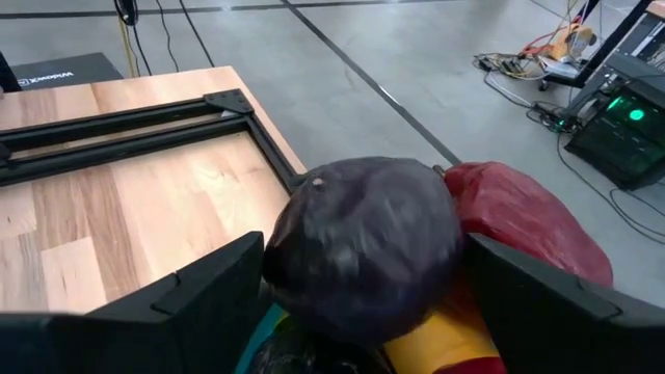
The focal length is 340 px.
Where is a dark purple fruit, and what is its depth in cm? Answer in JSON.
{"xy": [364, 244], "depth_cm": 8.8}
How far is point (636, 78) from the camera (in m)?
1.959
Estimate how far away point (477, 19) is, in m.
3.490
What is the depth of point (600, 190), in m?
2.024
